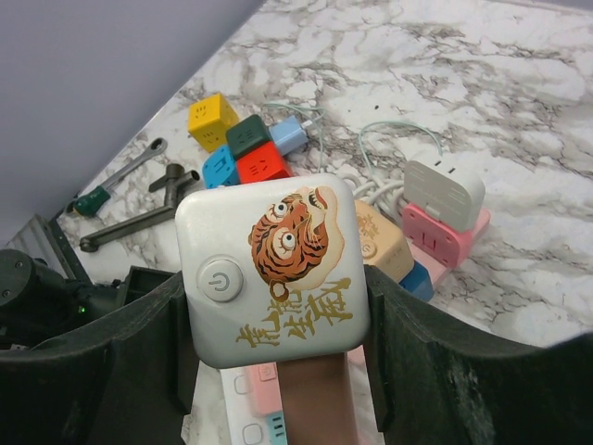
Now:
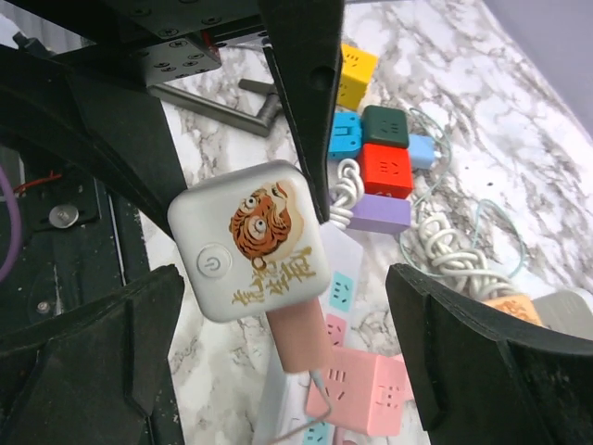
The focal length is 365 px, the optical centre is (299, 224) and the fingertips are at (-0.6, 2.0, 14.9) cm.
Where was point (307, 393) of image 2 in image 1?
[249, 400]
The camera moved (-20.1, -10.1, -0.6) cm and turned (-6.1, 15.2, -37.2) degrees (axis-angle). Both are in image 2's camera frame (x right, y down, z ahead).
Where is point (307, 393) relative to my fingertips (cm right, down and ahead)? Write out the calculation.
Same point in image 1: (249, 400)
Lens distortion: small
With the camera's turn undone = (249, 400) rotated by (6.1, -15.2, 37.2) degrees = (60, 272)
Disparity in x = 60 - 307 = -247 px
Pixels from centre = 60 - 299 = -239 px
Depth = (focal length · move right - pixels from centre · move ahead) / disparity = (365 · (-20.1) - (-239) · (-0.6)) / (-247) = (-7336.5 - 143.4) / (-247) = -7479.9 / (-247) = 30.3 cm
Right of the camera = (x - centre x) · depth / focal length = (307 - 299) · 30.3 / 365 = 0.7 cm
Down from the camera = (y - centre y) · depth / focal length = (393 - 224) · 30.3 / 365 = 14.0 cm
Offset = (right, down, depth) - fingertips = (0.7, 14.0, 30.3) - (-0.6, 2.0, 14.9) = (1.3, 12.0, 15.4) cm
Between the fingers? no
